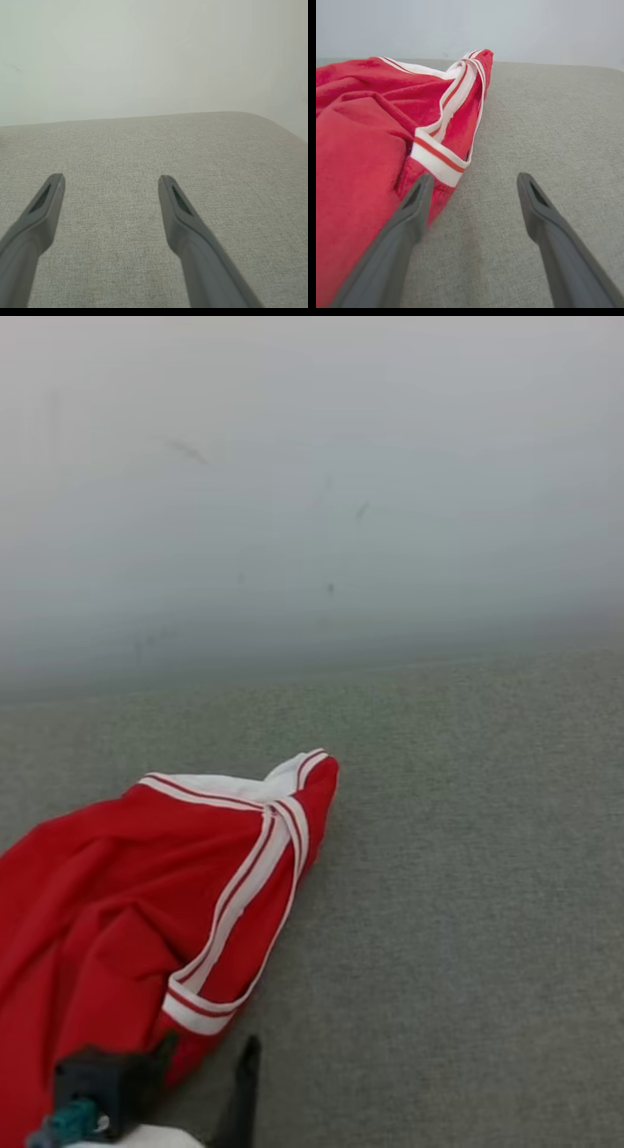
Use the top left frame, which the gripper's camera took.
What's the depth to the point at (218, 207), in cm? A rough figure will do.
26 cm.
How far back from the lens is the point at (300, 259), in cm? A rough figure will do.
22 cm.
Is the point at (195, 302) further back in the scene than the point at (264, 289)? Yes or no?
No.
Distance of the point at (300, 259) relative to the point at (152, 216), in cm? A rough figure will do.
12 cm.
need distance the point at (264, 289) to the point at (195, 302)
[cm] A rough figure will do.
15 cm.
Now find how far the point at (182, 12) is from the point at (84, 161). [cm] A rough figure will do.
51 cm.
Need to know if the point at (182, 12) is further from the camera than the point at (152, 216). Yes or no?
Yes.
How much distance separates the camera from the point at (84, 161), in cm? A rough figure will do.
31 cm.
